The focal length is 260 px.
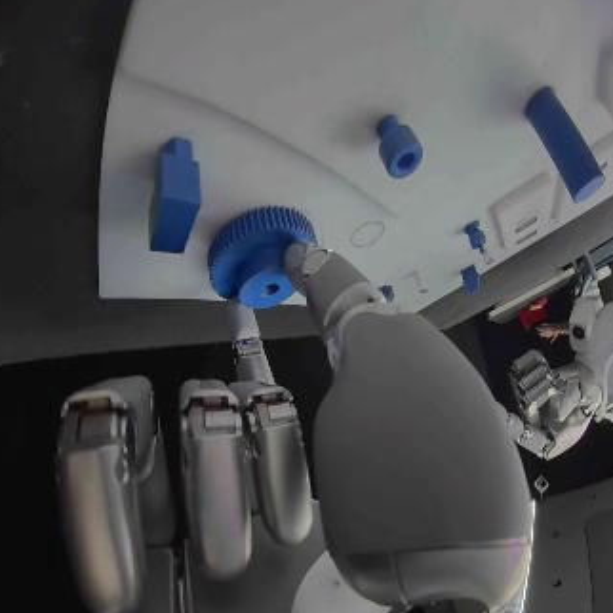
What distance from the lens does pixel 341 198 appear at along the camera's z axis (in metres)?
0.126

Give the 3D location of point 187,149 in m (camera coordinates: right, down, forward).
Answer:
(-0.039, -0.042, 0.075)

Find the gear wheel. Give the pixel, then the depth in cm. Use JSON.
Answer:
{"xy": [261, 254], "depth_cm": 13.0}

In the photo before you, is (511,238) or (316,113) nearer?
(316,113)

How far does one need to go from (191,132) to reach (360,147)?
0.188ft

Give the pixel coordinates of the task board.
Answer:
(341,14)

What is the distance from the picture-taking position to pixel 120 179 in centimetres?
7.7

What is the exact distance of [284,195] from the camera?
11.4cm

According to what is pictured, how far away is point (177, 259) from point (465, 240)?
226 mm

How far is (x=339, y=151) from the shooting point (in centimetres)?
8.4

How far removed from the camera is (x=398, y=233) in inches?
6.59

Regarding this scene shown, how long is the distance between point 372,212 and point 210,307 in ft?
0.412

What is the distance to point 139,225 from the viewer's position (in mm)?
97

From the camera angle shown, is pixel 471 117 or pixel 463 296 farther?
pixel 463 296

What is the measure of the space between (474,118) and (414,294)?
228 mm

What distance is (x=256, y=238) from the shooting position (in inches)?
4.69

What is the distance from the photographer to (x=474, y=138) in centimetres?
8.8

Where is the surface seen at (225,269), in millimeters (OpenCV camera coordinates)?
(-42, -16, 131)

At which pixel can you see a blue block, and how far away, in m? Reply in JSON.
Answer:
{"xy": [177, 193], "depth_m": 0.066}

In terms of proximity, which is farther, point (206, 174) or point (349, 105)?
point (206, 174)
